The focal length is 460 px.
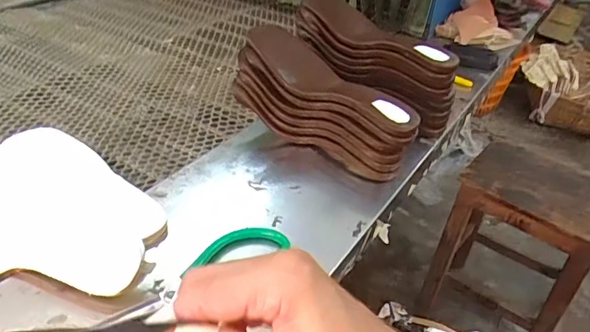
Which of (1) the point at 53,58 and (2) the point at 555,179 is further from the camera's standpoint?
(2) the point at 555,179

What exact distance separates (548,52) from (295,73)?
193.2 cm

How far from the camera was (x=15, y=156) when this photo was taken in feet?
1.757

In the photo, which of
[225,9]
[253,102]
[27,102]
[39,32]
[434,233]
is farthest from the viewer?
[434,233]

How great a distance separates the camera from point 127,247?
0.438 metres

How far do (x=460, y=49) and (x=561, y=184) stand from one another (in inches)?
16.42

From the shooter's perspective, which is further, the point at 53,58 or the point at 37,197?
the point at 53,58

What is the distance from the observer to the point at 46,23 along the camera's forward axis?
38.55 inches

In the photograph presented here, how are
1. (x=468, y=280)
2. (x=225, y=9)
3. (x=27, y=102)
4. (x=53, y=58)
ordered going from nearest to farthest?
(x=27, y=102) < (x=53, y=58) < (x=225, y=9) < (x=468, y=280)

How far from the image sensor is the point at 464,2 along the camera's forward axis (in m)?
0.958

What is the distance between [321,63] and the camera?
1.982 feet

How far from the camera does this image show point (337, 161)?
0.593 meters

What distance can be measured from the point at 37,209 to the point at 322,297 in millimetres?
410

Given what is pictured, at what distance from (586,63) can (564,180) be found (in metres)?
1.502

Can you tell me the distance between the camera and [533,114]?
200.3cm

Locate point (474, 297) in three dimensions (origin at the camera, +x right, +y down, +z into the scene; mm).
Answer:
(470, 346, 1180)

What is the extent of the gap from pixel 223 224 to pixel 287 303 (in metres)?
0.309

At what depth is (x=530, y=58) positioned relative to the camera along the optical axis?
190.0 centimetres

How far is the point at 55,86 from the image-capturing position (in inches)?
29.95

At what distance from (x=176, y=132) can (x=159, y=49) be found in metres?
0.310

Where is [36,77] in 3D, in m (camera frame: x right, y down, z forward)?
(-0.430, -0.148, 0.785)

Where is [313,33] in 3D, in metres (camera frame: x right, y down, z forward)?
(0.027, -0.191, 0.664)

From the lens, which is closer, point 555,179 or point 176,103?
point 176,103
